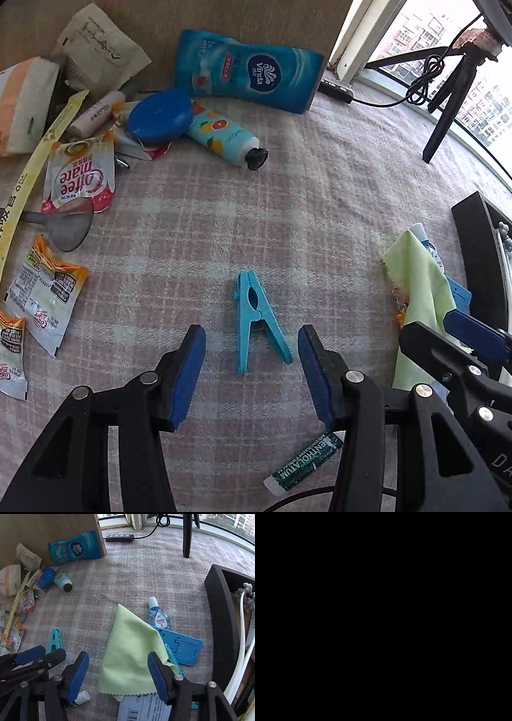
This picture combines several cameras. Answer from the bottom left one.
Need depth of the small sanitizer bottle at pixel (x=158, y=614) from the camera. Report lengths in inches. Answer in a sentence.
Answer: The estimated depth of the small sanitizer bottle at pixel (x=158, y=614) from the camera is 6.1 inches.
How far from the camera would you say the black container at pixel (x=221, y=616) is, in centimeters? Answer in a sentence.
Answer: Looking through the camera, the black container at pixel (x=221, y=616) is about 13.0 centimeters away.
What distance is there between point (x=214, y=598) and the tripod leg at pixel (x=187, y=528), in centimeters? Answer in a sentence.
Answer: The distance separating point (x=214, y=598) and the tripod leg at pixel (x=187, y=528) is roughly 14.1 centimeters.
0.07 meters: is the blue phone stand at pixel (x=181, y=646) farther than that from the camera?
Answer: yes
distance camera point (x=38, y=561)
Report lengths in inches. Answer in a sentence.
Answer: From where the picture was taken, point (x=38, y=561) is about 8.6 inches away.
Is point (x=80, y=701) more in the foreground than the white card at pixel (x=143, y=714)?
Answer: no
